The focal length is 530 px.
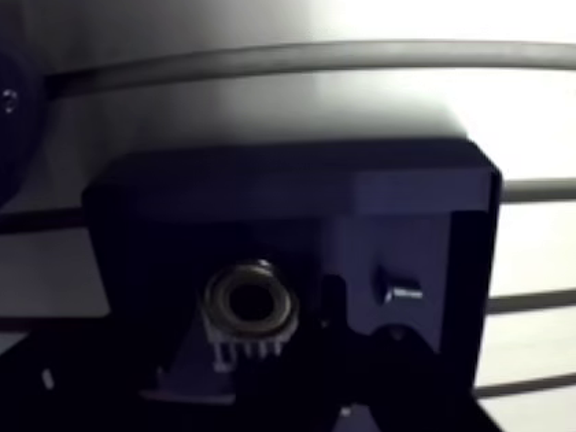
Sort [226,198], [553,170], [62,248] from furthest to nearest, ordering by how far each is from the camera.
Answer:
[62,248] → [553,170] → [226,198]

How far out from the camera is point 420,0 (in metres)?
0.151

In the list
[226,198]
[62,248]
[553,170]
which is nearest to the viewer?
[226,198]

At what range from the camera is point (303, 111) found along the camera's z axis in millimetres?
169

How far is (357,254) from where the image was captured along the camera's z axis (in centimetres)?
18.2

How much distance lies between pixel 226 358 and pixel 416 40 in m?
0.138

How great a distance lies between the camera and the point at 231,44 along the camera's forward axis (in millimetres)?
160

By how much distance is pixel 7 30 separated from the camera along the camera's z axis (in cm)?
15.9

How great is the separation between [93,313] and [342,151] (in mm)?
123

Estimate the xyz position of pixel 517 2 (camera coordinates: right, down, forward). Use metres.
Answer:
(0.073, -0.070, 0.148)

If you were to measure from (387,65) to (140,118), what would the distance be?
0.277ft

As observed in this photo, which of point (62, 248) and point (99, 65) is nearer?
point (99, 65)

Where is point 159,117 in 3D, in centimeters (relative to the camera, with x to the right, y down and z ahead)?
(-4.3, -3.3, 17.2)

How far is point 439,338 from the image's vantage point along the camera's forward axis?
0.646 feet

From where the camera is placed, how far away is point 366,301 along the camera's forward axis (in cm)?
19.0

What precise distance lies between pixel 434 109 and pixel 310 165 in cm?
4.8

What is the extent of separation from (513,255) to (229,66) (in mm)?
126

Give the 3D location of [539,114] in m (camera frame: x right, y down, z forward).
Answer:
(0.086, -0.036, 0.164)

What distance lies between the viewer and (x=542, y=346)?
0.679ft

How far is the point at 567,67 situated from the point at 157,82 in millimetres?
141

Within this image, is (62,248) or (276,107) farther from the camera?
(62,248)

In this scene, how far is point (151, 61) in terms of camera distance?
0.555 feet
